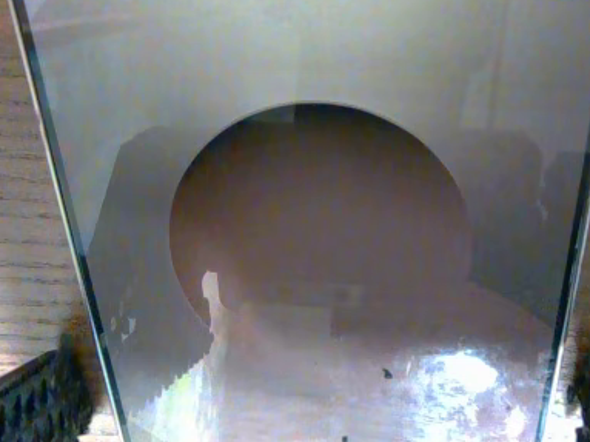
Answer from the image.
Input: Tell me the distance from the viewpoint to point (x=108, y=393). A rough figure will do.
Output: Its depth is about 10 cm.
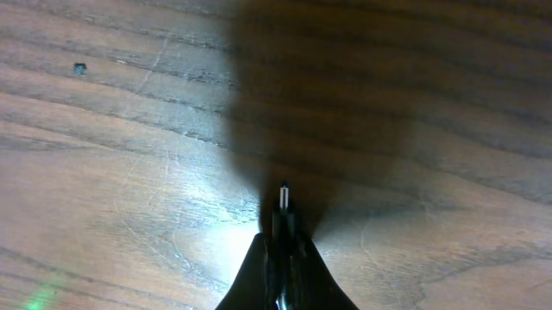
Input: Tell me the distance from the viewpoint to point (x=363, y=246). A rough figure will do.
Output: Its depth is about 9 cm.
